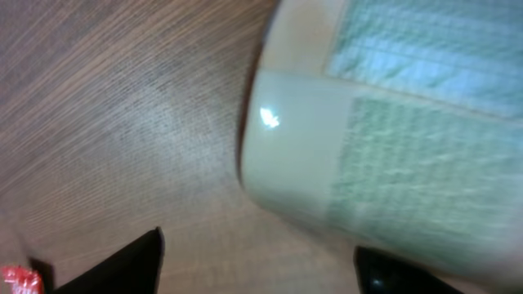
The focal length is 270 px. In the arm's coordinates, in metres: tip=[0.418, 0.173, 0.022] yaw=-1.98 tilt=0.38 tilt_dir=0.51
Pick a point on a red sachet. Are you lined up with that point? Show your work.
Red sachet: at (24, 278)
Spot straight below the gripper: (280, 206)
Gap right in the image: about -0.191 m
Gap up in the image: about -0.083 m
Image right, in the arm's axes = (cos(yaw), sin(yaw)) = (cos(-1.98), sin(-1.98)) = (-0.398, -0.917)
Image up, in the arm's axes = (-sin(yaw), cos(yaw)) = (0.917, -0.398)
Move = gap right * image right + gap up * image up = -0.191 * (-0.398, -0.917) + (-0.083) * (0.917, -0.398) = (0.000, 0.208) m
New position = tip + move = (0.418, 0.173) + (0.000, 0.208) = (0.418, 0.381) m
Distance to move = sqrt(0.000^2 + 0.208^2) = 0.208 m
Lined up (within 0.02 m)? 0.208 >= 0.02, so no
